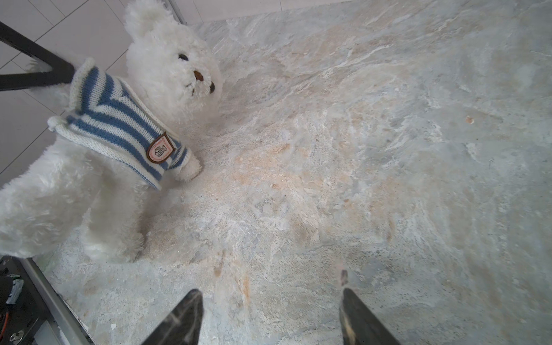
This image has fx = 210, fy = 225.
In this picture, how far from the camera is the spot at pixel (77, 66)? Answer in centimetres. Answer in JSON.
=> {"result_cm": 19.9}
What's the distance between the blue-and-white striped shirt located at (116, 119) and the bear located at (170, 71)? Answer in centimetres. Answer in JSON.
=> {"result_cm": 8.6}
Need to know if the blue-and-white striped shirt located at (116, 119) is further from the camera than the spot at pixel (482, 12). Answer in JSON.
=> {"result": false}
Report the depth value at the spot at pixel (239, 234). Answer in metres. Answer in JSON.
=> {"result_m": 0.259}
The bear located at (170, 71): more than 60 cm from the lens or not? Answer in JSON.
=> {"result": false}
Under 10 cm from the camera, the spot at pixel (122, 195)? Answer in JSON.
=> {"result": false}
